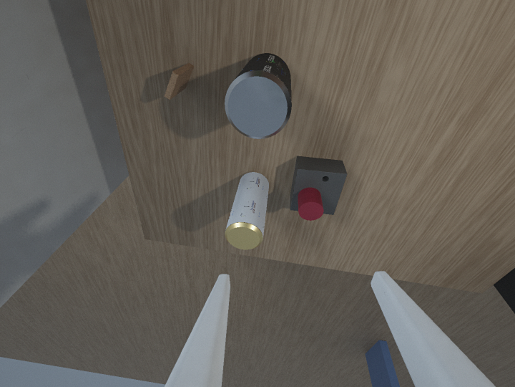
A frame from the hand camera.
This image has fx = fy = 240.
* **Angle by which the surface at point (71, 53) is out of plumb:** 0°
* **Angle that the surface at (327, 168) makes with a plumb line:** 1°
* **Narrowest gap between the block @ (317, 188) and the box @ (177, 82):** 20 cm
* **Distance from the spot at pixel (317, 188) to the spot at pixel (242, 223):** 14 cm
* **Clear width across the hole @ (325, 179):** 1 cm
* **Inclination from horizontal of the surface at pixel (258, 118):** 0°
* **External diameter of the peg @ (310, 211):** 4 cm
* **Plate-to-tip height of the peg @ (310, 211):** 4 cm
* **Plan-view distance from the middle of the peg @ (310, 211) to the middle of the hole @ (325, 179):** 4 cm
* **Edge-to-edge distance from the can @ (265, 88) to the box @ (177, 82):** 7 cm
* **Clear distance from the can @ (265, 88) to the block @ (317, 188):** 9 cm
